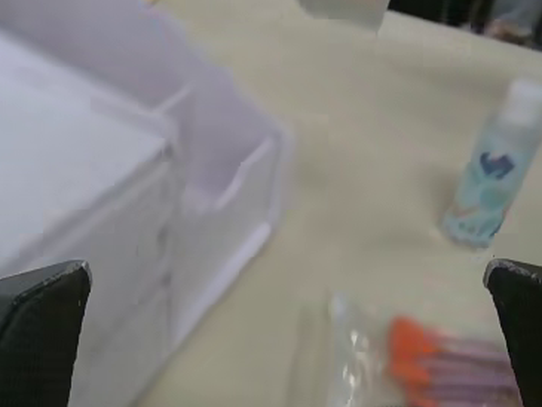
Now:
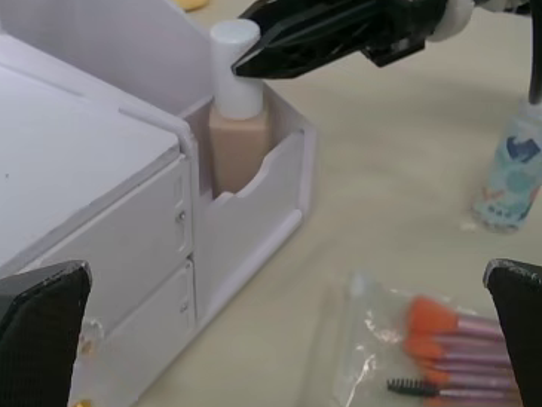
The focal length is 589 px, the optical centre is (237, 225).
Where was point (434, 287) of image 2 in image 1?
[412, 306]
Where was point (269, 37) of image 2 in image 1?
moved
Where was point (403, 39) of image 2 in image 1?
moved
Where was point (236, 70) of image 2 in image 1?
moved
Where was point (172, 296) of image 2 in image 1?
[146, 320]
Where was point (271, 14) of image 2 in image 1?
moved
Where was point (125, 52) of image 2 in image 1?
[81, 42]
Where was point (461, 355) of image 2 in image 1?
[447, 380]
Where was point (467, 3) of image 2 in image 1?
moved
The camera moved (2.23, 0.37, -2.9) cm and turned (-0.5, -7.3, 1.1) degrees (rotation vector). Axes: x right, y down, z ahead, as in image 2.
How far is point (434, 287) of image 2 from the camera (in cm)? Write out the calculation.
Match in image 1: (412, 306)
Lens distortion: small
Without the rotation = (412, 306) rotated by (0.5, 7.3, -1.1) degrees = (499, 300)
Shift in x = 499 - 434 = 65 px
Pixels from centre = 499 - 237 = 262 px
Depth = (focal length * move right - pixels from centre * move ahead) / shift = (589 * 2.23 - 262 * (-2.9)) / 65 = (1313.47 - (-759.8)) / 65 = 2073.27 / 65 = 31.9 cm
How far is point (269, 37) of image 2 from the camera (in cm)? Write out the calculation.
Match in image 1: it moved, so can't triangulate
Estimated depth ≈ 27.7 cm
